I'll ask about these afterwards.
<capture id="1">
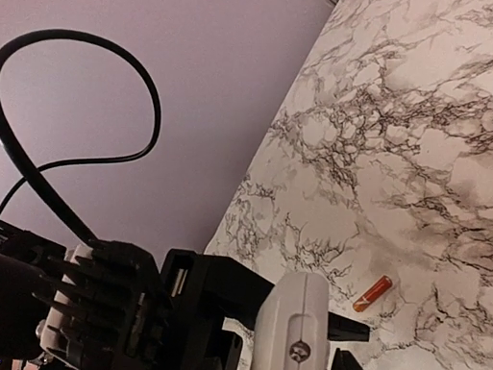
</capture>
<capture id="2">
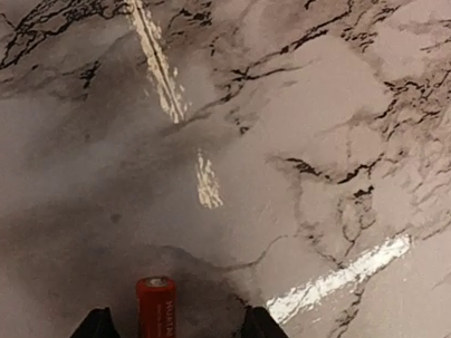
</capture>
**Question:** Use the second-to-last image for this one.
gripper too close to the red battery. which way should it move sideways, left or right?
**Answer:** left

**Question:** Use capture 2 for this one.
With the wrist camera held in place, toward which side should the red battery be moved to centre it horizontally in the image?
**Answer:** right

